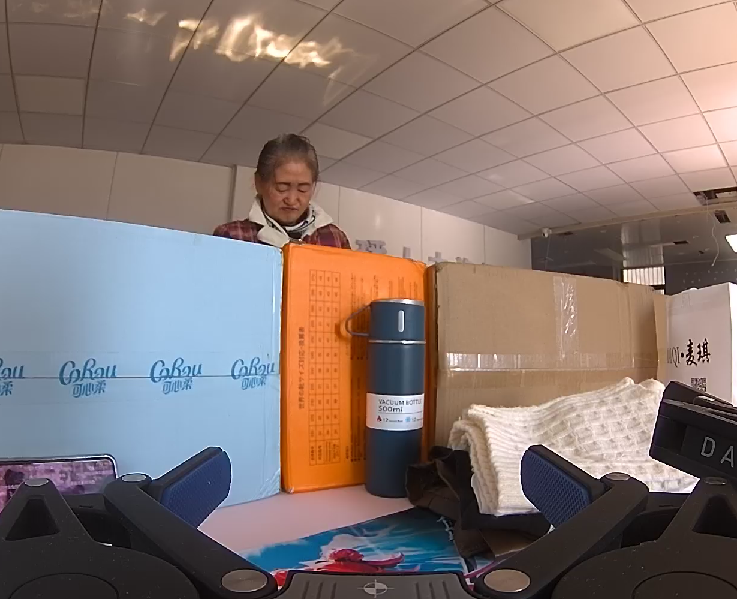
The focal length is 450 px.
Operator: distance from camera to point 247,373? Reply in plain English.
Robot: 45cm from the camera.
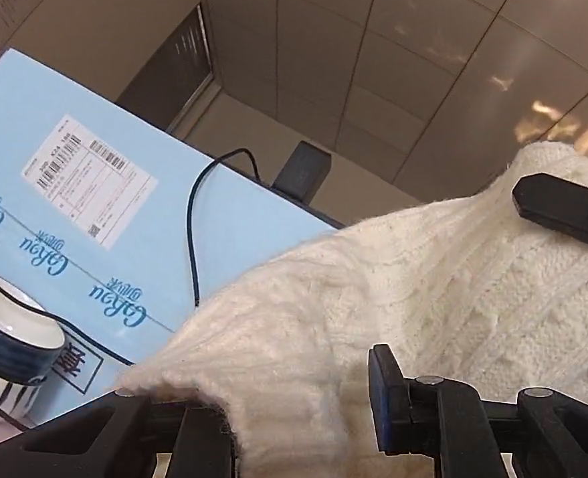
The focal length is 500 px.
Operator: distance from camera to point 85,443? Reply in plain English.
Robot: 8cm from the camera.
